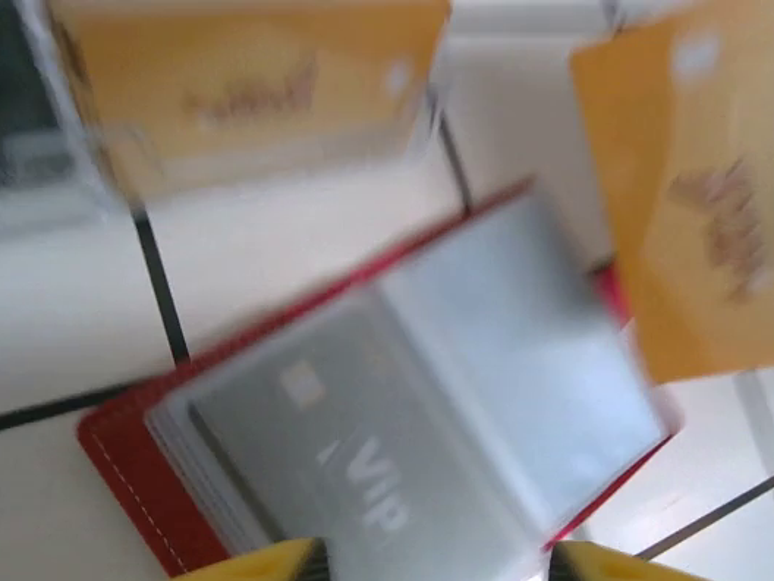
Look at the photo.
Suppose the grey card located at x=345, y=455 got nudged directly away from the orange card located at x=698, y=220. Would it move to the right or left in the image? left
Which way would a fan aimed from the grey card located at x=345, y=455 at the orange card located at x=698, y=220 push the air, right or left as seen by the camera? right
Suppose the image were accidentally flipped top-to-bottom. On which side of centre would the card holder located at x=139, y=455 then be, right or left? left
